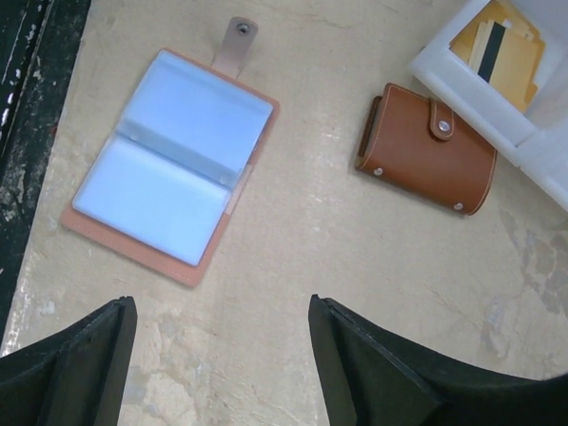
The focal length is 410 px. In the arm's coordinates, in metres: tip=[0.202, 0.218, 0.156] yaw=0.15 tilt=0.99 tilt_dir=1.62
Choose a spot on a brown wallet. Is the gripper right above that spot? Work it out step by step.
Brown wallet: pixel (423, 151)
Where the gripper would land: (187, 319)
Gap right in the picture ≈ 0.180 m
Gap up in the picture ≈ 0.128 m
Picture right, in the arm's axes = (cos(yaw), sin(yaw)) = (cos(0.15), sin(0.15)) = (0.989, 0.149)
Picture up, in the arm's axes = (-sin(yaw), cos(yaw)) = (-0.149, 0.989)
Move = gap right × picture right + gap up × picture up = 0.180 × (0.989, 0.149) + 0.128 × (-0.149, 0.989) = (0.159, 0.153) m
Goal = tip + move = (0.202, 0.218) + (0.159, 0.153) = (0.361, 0.371) m
Distance to move = √(0.159² + 0.153²) = 0.221 m
Lined up (within 0.02 m)? 0.221 ≥ 0.02, so no
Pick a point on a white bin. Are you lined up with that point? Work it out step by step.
White bin: pixel (560, 140)
Where the gripper would land: (187, 319)
Gap right in the picture ≈ 0.271 m
Gap up in the picture ≈ 0.128 m
Picture right, in the arm's axes = (cos(yaw), sin(yaw)) = (cos(0.15), sin(0.15)) = (0.989, 0.149)
Picture up, in the arm's axes = (-sin(yaw), cos(yaw)) = (-0.149, 0.989)
Move = gap right × picture right + gap up × picture up = 0.271 × (0.989, 0.149) + 0.128 × (-0.149, 0.989) = (0.249, 0.167) m
Goal = tip + move = (0.202, 0.218) + (0.249, 0.167) = (0.451, 0.385) m
Distance to move = √(0.249² + 0.167²) = 0.300 m
Lined up (within 0.02 m)? 0.300 ≥ 0.02, so no
